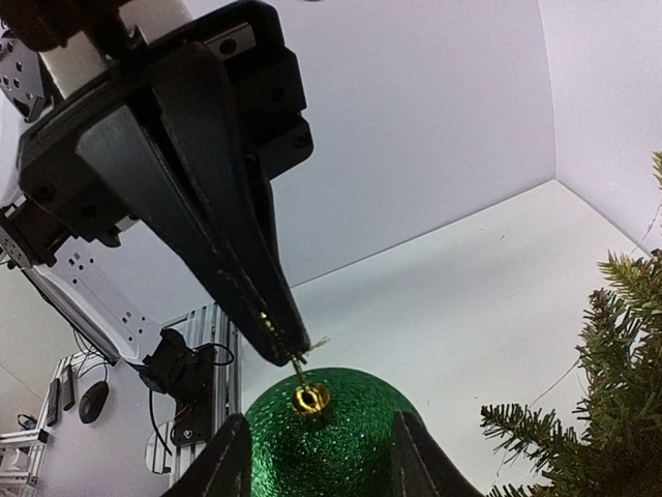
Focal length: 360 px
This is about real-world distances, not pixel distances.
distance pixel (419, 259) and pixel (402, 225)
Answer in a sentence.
Taking depth into account, pixel (419, 259) and pixel (402, 225) are 72 millimeters apart.
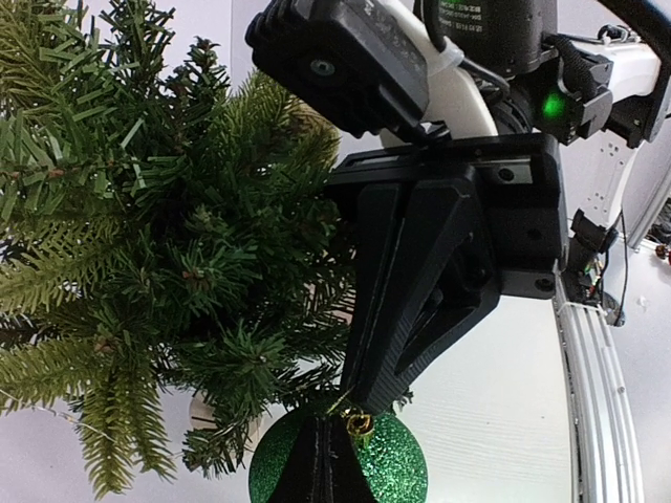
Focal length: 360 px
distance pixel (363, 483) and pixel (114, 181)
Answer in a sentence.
Taking depth into account, pixel (363, 483) and pixel (114, 181) are 114 millimeters apart.
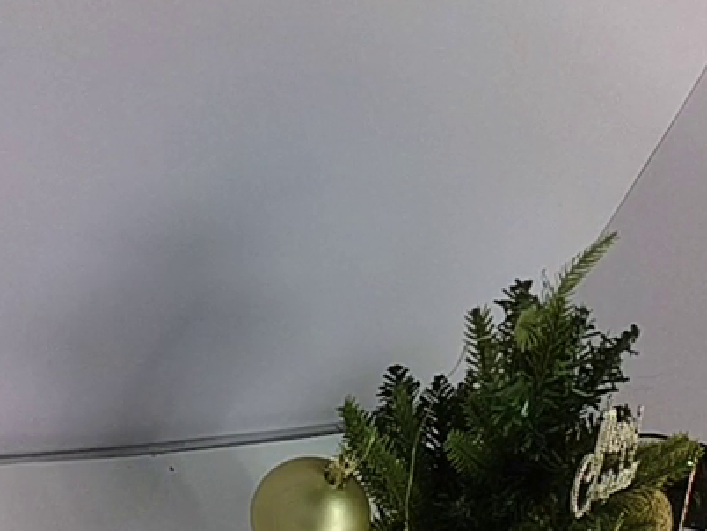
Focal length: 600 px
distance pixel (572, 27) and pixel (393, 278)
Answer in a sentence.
Taking depth into account, pixel (572, 27) and pixel (393, 278) are 355 millimeters apart.
